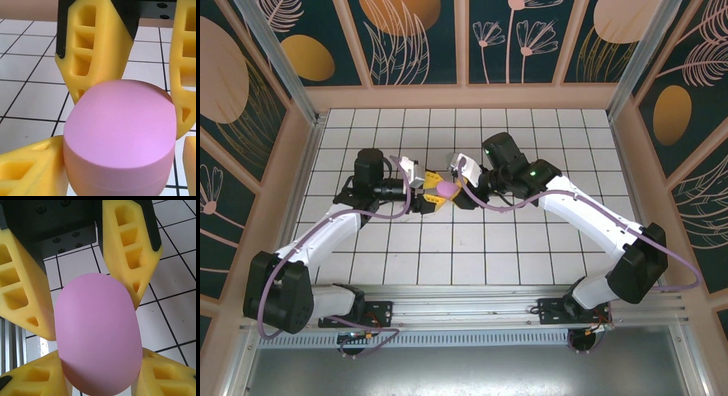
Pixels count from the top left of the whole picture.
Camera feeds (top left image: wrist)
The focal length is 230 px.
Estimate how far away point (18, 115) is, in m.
0.415
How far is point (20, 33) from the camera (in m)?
0.665
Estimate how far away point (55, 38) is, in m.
0.645
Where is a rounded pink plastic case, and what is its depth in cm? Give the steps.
Pixel: (120, 141)
Edges: (64, 140), (175, 140)
Size in pixels = 175 - 64 = 111 px
Physical size ≈ 3.6 cm
Depth = focal length · physical size / size in pixels = 230 · 3.6 / 111 = 7.5 cm
